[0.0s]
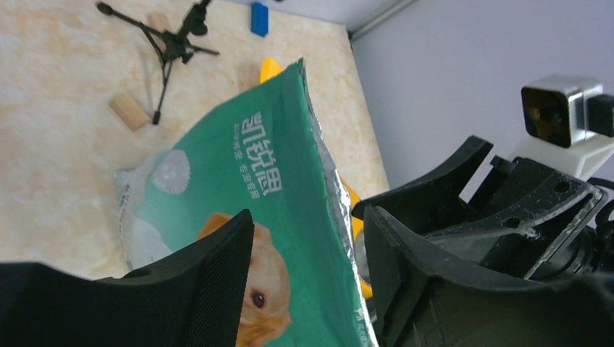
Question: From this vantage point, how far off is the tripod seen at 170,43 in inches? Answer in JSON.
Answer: {"value_in": 18.0}

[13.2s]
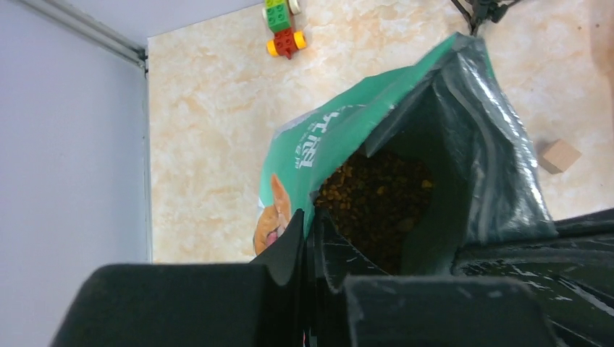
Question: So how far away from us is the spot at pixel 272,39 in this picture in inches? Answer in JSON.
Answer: {"value_in": 20.1}

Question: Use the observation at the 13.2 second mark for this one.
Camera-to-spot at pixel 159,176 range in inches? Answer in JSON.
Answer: {"value_in": 22.8}

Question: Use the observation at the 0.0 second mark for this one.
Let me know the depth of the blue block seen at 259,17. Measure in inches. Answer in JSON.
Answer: {"value_in": 25.6}

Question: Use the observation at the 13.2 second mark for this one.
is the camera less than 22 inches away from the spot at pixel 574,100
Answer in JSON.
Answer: {"value": true}

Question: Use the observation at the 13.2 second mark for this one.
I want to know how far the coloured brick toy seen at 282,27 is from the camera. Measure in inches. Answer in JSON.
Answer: {"value_in": 19.5}

